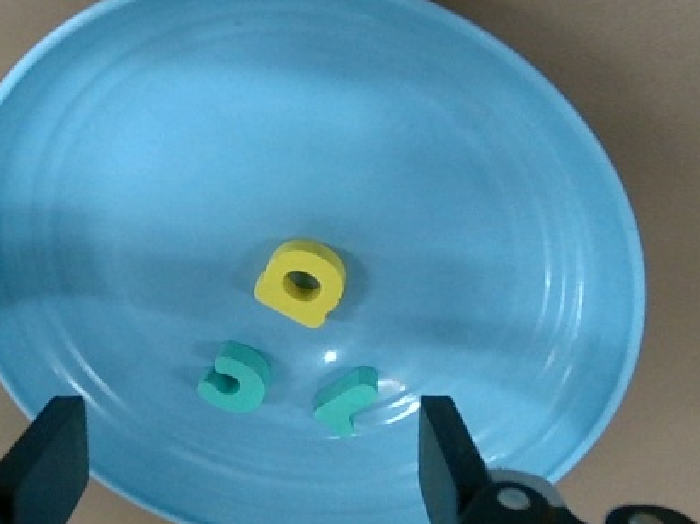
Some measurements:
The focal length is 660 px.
### How far away from the fingertips is the blue plate at (x=87, y=143)? Use a full sentence.
Measured at the fingertips, my distance to the blue plate at (x=87, y=143) is 0.09 m.

